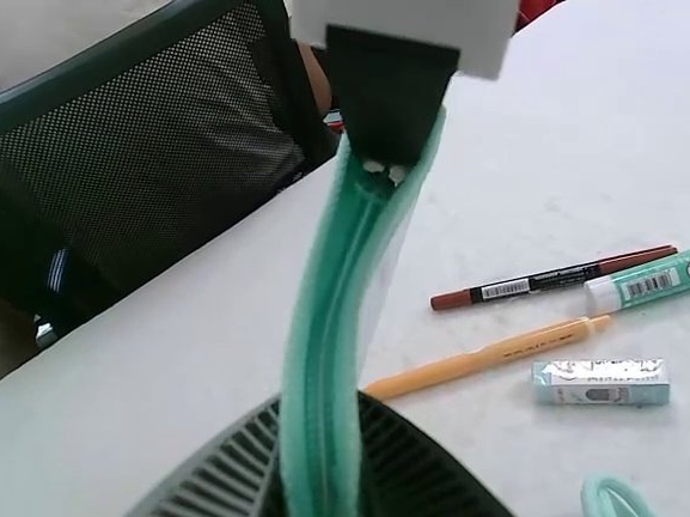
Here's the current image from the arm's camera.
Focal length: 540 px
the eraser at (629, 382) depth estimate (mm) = 248
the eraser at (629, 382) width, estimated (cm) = 2.0
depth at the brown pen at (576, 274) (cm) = 30.9
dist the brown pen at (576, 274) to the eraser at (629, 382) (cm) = 8.0
